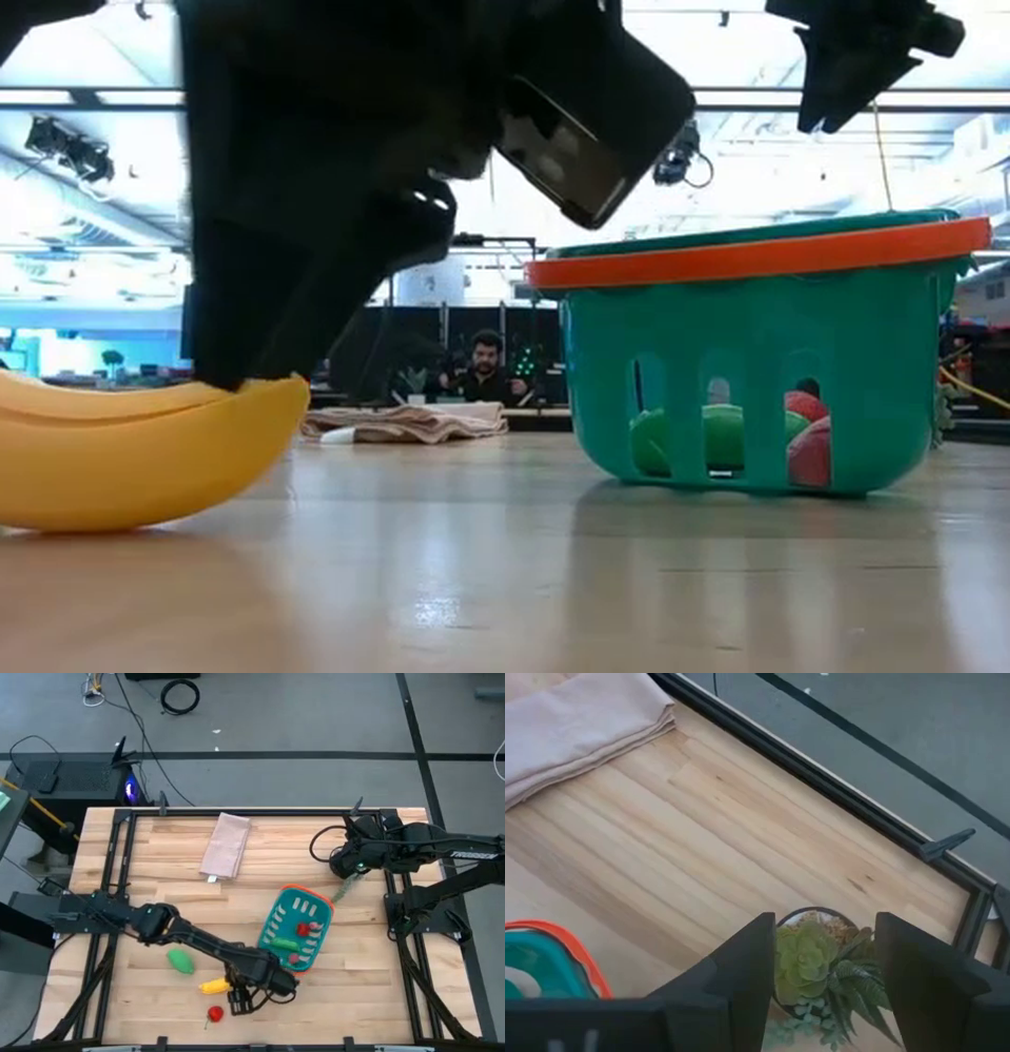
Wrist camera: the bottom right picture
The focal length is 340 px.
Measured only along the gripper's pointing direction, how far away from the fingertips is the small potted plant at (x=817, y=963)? That'd be 0.143 meters.
